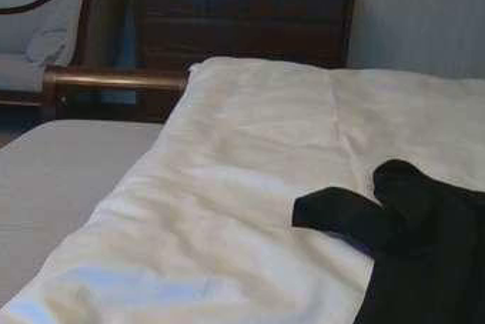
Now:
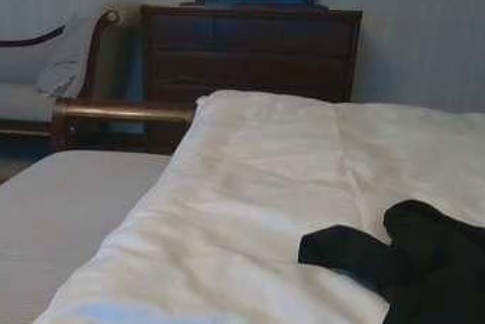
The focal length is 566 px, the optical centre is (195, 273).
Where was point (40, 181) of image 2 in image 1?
[31, 151]
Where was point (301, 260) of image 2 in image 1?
[295, 223]
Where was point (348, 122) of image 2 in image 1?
[344, 87]
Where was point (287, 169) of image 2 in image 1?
[281, 134]
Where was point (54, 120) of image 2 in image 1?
[44, 89]
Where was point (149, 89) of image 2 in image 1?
[140, 57]
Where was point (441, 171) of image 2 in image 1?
[437, 136]
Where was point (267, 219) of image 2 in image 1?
[261, 183]
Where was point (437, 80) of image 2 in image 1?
[433, 47]
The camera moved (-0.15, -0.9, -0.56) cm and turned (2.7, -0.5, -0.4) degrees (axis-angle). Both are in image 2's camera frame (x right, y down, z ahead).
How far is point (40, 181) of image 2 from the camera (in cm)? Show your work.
In image 1: (31, 151)
Lens distortion: small
Without the rotation = (31, 151) rotated by (-2.7, 0.5, 0.4) degrees = (39, 178)
Parallax in y = 178 − 181 = -3 px, too small to triangulate
Depth by eye ≈ 143.8 cm
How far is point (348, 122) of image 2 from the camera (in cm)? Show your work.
In image 1: (344, 87)
Lens distortion: small
Without the rotation = (344, 87) rotated by (-2.7, 0.5, 0.4) degrees = (348, 117)
Parallax in y = 117 − 122 = -5 px, too small to triangulate
Depth by eye ≈ 127.6 cm
